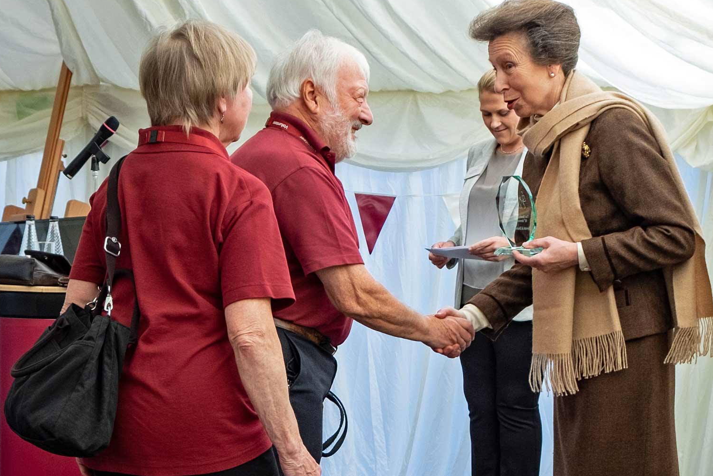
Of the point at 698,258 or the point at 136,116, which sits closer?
the point at 698,258

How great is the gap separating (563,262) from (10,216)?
2879mm

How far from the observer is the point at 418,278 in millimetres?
4598

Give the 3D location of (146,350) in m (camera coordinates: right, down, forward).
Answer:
(-0.34, 0.18, 1.44)

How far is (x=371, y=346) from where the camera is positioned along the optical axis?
461cm

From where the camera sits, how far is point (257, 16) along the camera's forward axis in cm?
354

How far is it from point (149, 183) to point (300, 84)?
0.70 metres

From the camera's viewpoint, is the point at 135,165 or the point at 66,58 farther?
the point at 66,58

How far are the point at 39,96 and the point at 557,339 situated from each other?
3291 millimetres

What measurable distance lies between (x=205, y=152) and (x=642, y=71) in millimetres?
2017

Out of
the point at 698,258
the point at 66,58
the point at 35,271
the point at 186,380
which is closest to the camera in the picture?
the point at 186,380

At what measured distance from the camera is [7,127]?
429 centimetres

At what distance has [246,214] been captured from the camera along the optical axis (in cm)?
148

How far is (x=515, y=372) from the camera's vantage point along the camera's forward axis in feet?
10.7

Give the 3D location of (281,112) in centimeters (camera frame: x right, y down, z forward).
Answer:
(-17, -29, 209)

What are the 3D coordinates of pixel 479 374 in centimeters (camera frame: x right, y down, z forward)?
(47, 52, 339)

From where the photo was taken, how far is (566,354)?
179 cm

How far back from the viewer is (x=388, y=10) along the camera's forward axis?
3.32 m

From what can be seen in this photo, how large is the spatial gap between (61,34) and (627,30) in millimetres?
2205

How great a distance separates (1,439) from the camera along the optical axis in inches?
97.0

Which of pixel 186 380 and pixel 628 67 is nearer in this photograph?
pixel 186 380

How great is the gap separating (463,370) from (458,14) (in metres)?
1.36

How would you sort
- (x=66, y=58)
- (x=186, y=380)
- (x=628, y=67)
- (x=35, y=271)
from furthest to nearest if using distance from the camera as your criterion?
(x=66, y=58) > (x=628, y=67) > (x=35, y=271) > (x=186, y=380)
